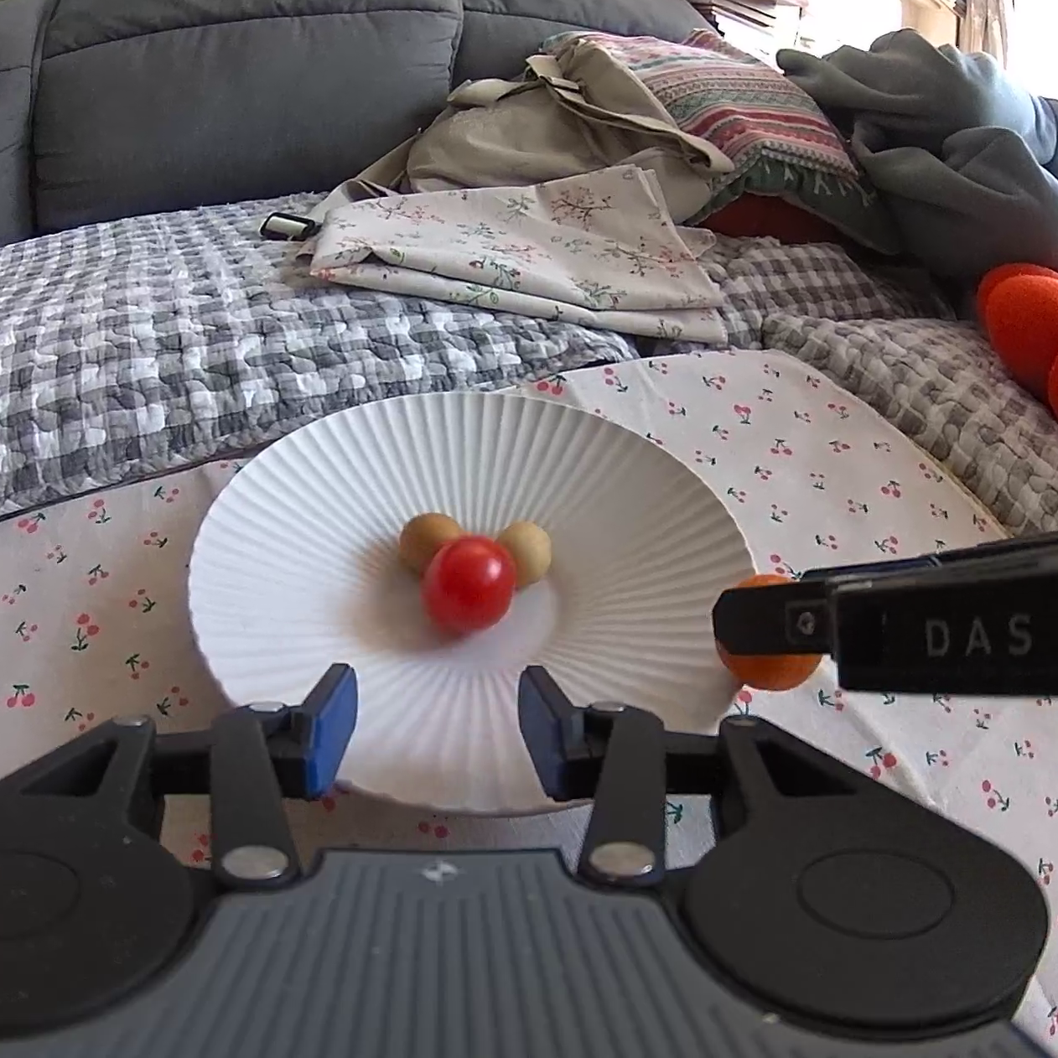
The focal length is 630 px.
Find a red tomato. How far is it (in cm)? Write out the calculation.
Location: (471, 575)
Opposite edges: (446, 629), (491, 539)
Span in pixels = sqrt((491 - 446)^2 + (629 - 539)^2) = 101 px
Real span ≈ 3.7 cm
Distance from the camera = focal length * real span / span in pixels = 630 * 3.7 / 101 = 23.1 cm
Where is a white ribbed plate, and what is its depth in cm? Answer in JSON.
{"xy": [299, 583], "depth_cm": 23.9}
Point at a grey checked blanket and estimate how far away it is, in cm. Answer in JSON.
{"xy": [43, 370], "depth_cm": 30.7}
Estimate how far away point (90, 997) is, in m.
0.037
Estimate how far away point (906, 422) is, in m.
0.344
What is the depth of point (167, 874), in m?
0.055
